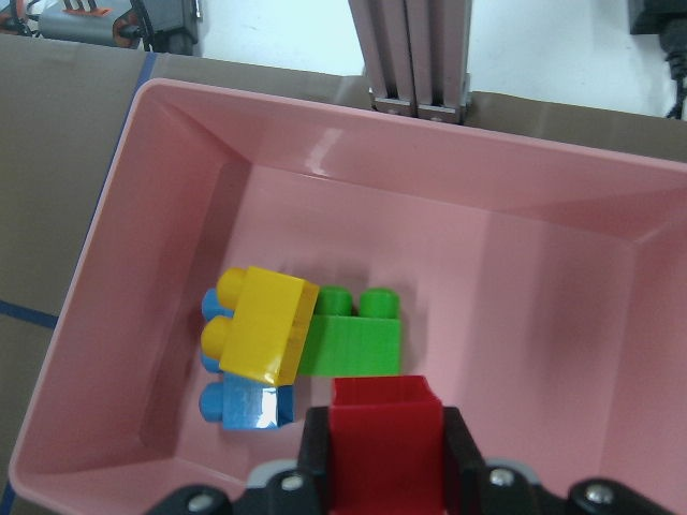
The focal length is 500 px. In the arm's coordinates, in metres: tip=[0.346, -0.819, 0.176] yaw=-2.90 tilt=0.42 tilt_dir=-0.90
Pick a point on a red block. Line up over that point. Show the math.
Red block: at (384, 418)
Going straight down, the gripper lands at: (382, 437)
Offset right in the image ≈ 0.004 m
Offset up in the image ≈ 0.007 m
Image right, in the arm's axes = (cos(yaw), sin(yaw)) = (cos(-2.90), sin(-2.90)) = (-0.971, -0.239)
Image up, in the arm's axes = (-sin(yaw), cos(yaw)) = (0.239, -0.971)
Move = offset right · image right + offset up · image up = 0.004 · (-0.971, -0.239) + 0.007 · (0.239, -0.971) = (-0.002, -0.008) m
Target = tip + move = (0.346, -0.819) + (-0.002, -0.008) = (0.344, -0.827) m
Distance to move = √((-0.002)² + (-0.008)²) = 0.008 m
Already lined up (within 0.02 m)? 0.008 < 0.02, so yes
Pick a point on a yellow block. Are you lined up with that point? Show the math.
Yellow block: at (256, 346)
Going straight down, the gripper lands at: (382, 437)
Offset right in the image ≈ -0.085 m
Offset up in the image ≈ 0.041 m
Image right, in the arm's axes = (cos(yaw), sin(yaw)) = (cos(-2.90), sin(-2.90)) = (-0.971, -0.239)
Image up, in the arm's axes = (-sin(yaw), cos(yaw)) = (0.239, -0.971)
Move = offset right · image right + offset up · image up = -0.085 · (-0.971, -0.239) + 0.041 · (0.239, -0.971) = (0.092, -0.019) m
Target = tip + move = (0.346, -0.819) + (0.092, -0.019) = (0.438, -0.838) m
Distance to move = √(0.092² + (-0.019)²) = 0.094 m
Lined up (within 0.02 m)? 0.094 ≥ 0.02, so no
